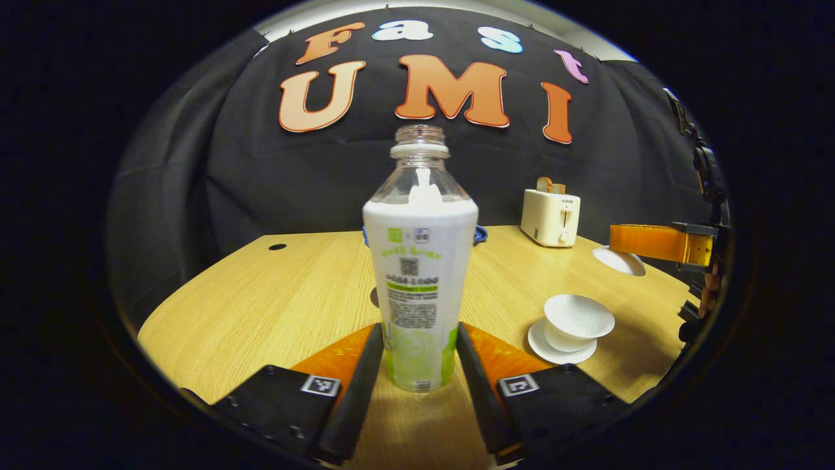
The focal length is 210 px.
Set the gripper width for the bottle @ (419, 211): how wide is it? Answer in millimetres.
48 millimetres
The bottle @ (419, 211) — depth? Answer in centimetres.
8 centimetres
